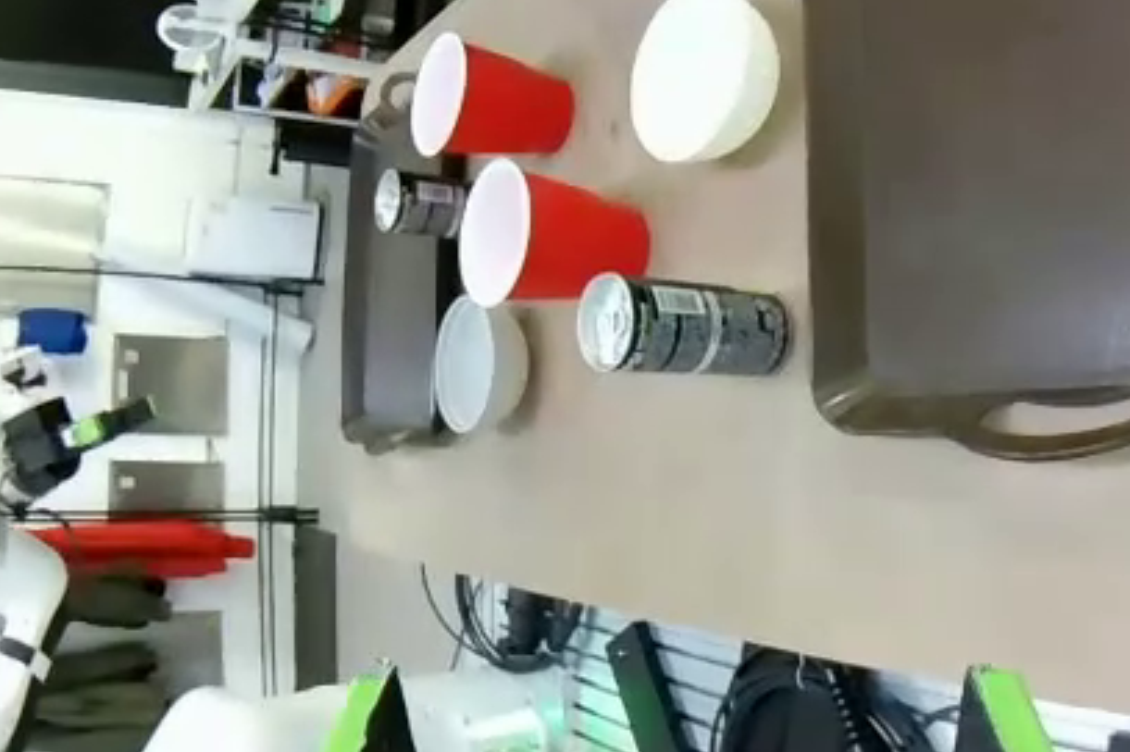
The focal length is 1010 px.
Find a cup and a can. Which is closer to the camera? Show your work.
Cup: pixel (537, 237), depth ≈ 62.5 cm
Can: pixel (642, 326), depth ≈ 51.4 cm
Comparison: 51.4 < 62.5
Closer: can
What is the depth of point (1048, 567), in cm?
43.6
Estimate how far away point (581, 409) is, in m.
0.762
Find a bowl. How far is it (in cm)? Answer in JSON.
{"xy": [703, 84], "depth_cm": 57.8}
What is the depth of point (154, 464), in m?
3.764
